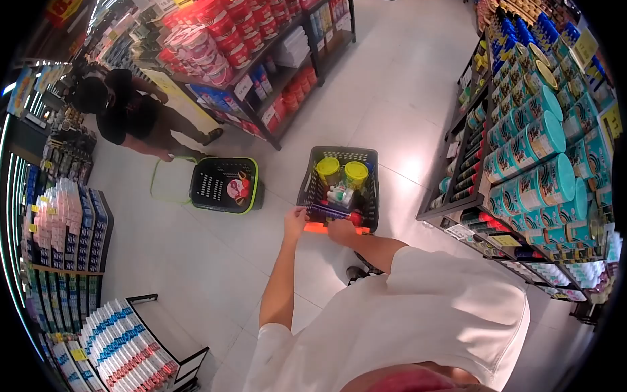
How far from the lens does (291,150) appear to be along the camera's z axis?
181.4 cm

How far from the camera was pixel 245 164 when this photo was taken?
1.364 m

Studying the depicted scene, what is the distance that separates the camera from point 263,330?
0.364 m

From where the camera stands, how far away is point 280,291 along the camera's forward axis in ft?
1.540

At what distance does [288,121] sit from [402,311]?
1631 mm

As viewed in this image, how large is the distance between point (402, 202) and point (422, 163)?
1.197ft

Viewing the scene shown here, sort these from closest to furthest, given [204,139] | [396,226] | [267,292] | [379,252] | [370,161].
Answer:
[267,292]
[379,252]
[370,161]
[396,226]
[204,139]

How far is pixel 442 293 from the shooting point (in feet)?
0.681

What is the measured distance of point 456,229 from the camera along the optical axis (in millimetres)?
1013

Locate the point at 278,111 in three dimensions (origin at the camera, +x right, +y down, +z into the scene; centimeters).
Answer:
(-27.7, -67.4, 155.4)

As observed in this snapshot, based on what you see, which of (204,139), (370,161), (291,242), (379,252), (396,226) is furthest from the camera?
(204,139)

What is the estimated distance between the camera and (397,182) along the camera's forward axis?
1.523 metres

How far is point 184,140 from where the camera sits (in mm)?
1494

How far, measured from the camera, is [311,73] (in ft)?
5.043

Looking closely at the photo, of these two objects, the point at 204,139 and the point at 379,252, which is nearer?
the point at 379,252

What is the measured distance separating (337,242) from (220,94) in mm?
1119

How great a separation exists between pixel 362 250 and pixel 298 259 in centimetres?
105.6

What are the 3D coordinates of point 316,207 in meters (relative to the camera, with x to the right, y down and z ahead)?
(0.015, 0.065, 1.157)

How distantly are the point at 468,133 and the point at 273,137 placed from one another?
54.75 inches

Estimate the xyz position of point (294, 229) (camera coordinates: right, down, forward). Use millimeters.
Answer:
(-56, 96, 596)

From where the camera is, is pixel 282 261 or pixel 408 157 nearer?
pixel 282 261

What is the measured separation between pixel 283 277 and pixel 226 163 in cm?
114.2
